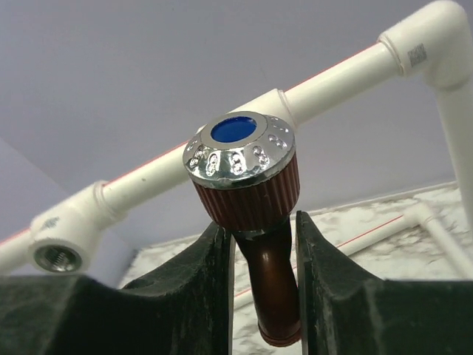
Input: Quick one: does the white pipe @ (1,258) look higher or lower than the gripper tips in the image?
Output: lower
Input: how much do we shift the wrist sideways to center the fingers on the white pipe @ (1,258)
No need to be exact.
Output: 204 mm to the left
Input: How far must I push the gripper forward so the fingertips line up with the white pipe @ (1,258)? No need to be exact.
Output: 27 mm
